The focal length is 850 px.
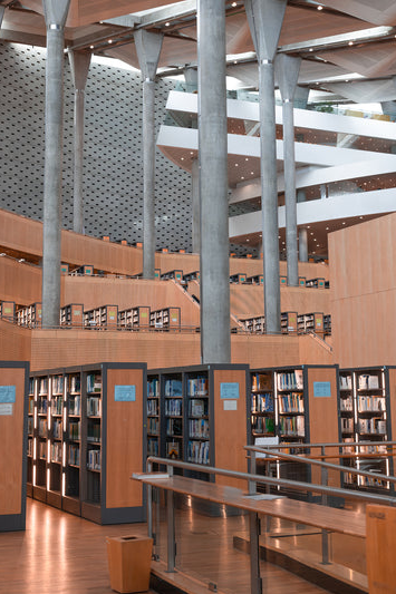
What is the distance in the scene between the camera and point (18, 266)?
69.1 feet

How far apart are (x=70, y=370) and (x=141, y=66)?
53.7 ft

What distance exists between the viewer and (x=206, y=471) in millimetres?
5707

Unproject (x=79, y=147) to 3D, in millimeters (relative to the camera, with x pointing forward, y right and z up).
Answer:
(26590, -3734, 4717)

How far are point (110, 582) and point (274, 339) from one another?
13.2m

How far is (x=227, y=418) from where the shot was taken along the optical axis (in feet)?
30.5

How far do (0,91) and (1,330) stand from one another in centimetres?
1425

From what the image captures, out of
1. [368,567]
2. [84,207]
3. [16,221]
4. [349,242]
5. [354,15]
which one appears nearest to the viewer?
[368,567]

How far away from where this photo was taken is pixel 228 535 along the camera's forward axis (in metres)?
4.59

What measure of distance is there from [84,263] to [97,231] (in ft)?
13.2

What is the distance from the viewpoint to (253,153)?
102ft

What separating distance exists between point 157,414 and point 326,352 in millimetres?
8478

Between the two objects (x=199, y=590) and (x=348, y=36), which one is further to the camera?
(x=348, y=36)

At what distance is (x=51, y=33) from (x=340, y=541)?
16.8 metres

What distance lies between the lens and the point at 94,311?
790 inches

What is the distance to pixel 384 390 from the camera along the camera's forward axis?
11.9 meters

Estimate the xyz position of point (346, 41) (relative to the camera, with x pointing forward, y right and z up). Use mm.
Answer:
(24067, 4272, 7345)

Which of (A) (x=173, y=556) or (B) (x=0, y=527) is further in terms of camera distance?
(B) (x=0, y=527)

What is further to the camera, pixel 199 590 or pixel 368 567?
pixel 199 590

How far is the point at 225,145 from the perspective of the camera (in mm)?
12528

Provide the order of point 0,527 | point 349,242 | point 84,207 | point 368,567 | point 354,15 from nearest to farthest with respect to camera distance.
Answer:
point 368,567
point 0,527
point 349,242
point 354,15
point 84,207

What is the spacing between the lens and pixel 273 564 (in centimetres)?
414

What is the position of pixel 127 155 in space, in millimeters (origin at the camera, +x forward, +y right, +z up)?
(30359, -2531, 5101)
